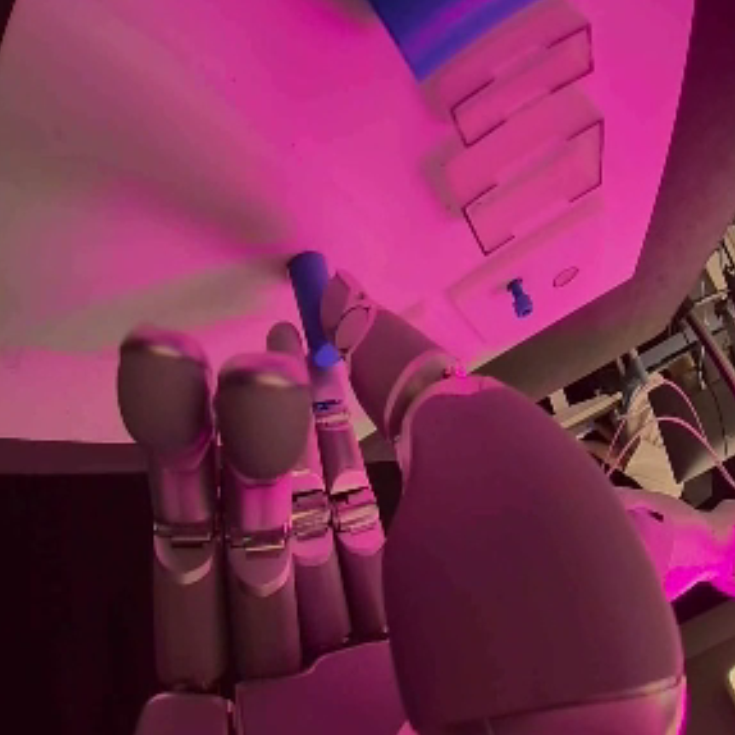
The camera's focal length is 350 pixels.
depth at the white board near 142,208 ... 0.110 m
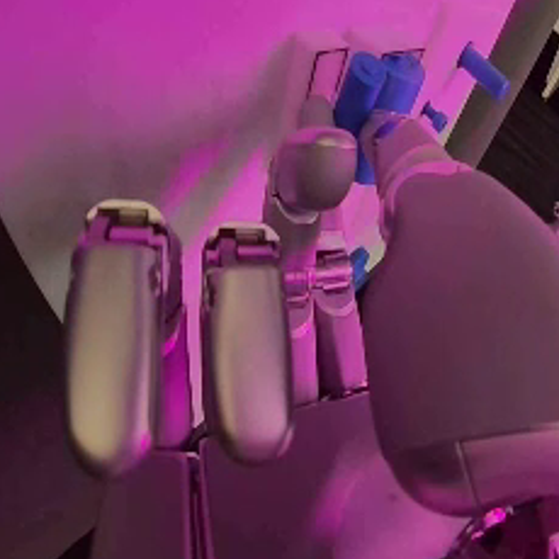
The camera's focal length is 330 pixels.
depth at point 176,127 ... 0.109 m
